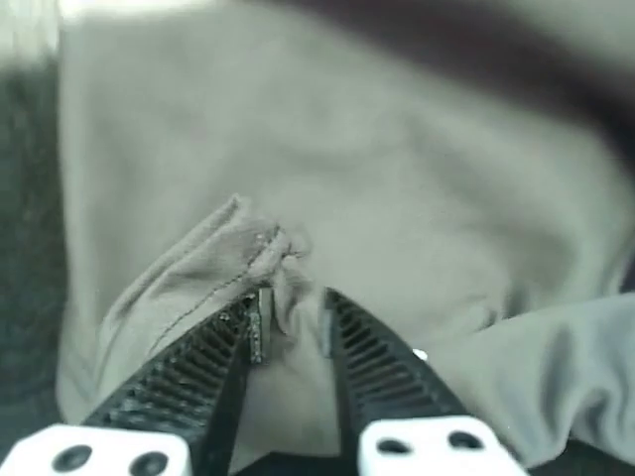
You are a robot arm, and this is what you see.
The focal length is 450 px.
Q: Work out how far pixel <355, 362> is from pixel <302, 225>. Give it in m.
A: About 0.048 metres.
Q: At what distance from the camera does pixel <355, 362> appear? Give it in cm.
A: Close to 11.2 centimetres.
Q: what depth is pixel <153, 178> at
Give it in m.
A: It's about 0.136 metres away.
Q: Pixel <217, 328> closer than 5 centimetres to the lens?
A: no
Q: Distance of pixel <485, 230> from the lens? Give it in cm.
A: The depth is 14.7 centimetres.
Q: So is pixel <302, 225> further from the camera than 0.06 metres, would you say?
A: yes
